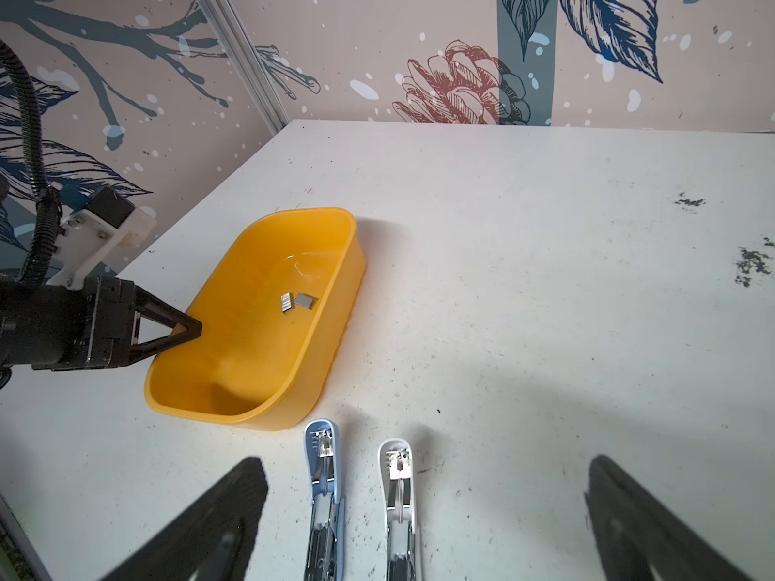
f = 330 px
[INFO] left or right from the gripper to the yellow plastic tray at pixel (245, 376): Left
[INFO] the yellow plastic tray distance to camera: 361mm
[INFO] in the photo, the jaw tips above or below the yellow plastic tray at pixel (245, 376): Below
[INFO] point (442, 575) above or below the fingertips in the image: Below
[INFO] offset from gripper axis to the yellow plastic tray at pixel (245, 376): 197mm to the left, 159mm down
